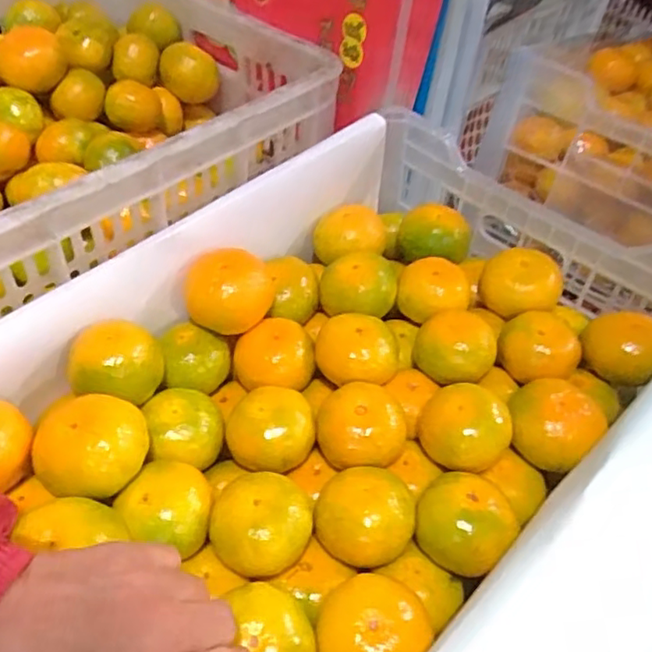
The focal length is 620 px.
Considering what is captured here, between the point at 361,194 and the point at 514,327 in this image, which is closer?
the point at 514,327

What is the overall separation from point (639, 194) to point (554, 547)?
1.658 ft

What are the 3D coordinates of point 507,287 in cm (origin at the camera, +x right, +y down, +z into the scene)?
(15.6, -3.3, 53.2)

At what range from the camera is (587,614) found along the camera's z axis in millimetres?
310

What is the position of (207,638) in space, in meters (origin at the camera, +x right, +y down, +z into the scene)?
(-0.054, 0.142, 0.280)

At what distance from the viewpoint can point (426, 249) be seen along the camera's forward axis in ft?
1.914

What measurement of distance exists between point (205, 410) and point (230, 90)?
465mm

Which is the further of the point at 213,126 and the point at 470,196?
the point at 470,196

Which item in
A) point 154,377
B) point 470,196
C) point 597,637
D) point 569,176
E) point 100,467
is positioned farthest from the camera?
point 569,176

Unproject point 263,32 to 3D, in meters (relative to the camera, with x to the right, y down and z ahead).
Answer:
(-0.070, -0.327, 0.688)

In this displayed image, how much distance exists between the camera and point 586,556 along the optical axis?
0.311 metres

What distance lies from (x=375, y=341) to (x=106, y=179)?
236 mm

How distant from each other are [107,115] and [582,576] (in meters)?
0.644

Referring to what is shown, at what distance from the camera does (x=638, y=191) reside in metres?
0.679

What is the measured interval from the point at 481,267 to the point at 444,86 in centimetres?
20.0

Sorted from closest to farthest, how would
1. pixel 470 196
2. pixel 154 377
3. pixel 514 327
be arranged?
1. pixel 154 377
2. pixel 514 327
3. pixel 470 196

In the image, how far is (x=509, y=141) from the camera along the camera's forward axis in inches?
28.96

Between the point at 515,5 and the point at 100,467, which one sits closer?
the point at 100,467

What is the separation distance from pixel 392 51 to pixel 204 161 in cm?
24.7

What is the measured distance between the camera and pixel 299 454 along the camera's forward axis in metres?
0.427

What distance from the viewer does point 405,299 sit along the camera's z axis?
0.523 metres

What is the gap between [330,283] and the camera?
1.692ft

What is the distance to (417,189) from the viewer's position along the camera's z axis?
67.0 centimetres
